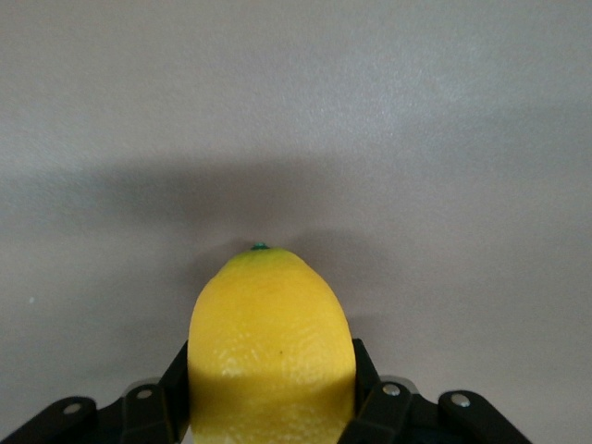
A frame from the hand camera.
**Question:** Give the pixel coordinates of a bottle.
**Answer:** I can't spot any bottle.

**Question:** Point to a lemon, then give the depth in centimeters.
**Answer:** 271,347, 11.8 centimeters

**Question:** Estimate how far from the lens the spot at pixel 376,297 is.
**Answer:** 18.3 centimeters

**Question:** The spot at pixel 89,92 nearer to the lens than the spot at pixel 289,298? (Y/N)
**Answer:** N

